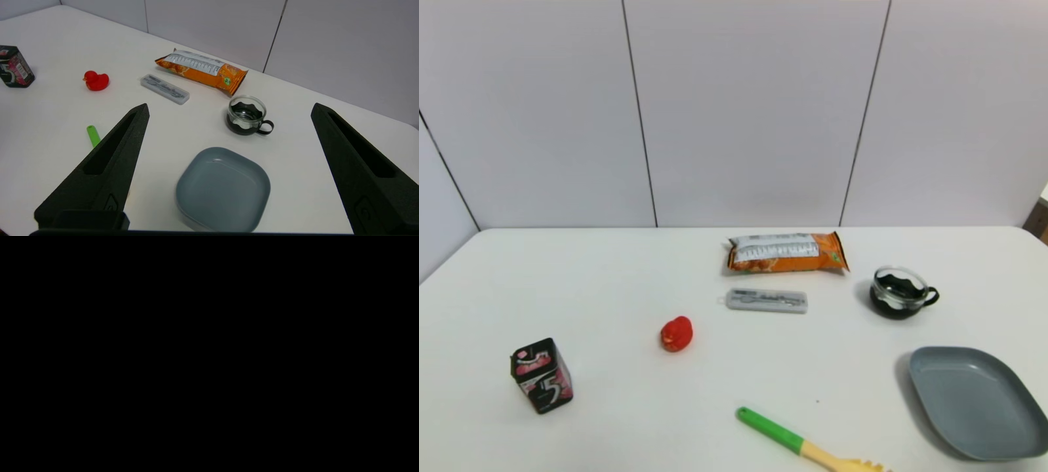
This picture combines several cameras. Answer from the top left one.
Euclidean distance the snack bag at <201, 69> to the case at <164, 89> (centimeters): 10.2
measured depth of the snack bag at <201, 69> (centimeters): 51.1
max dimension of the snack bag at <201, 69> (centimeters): 20.5
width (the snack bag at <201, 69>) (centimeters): 6.8
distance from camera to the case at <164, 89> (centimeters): 49.1
